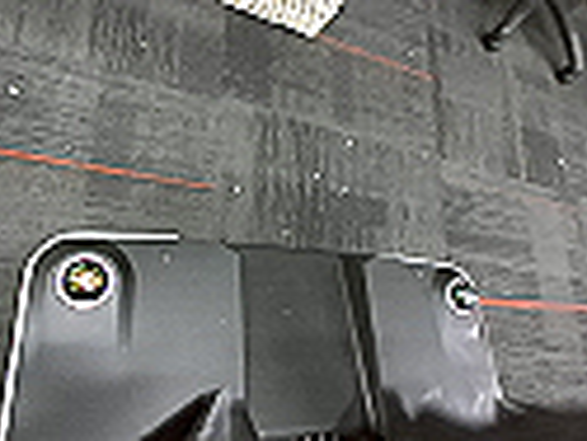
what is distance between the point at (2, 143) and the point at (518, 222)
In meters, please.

1.29 meters

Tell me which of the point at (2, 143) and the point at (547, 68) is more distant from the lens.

The point at (547, 68)

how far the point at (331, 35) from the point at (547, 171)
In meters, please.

0.86 meters

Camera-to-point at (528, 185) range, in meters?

1.34 meters

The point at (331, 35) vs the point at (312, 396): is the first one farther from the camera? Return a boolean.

True

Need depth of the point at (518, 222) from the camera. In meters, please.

1.27 meters

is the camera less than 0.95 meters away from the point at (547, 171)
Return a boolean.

False

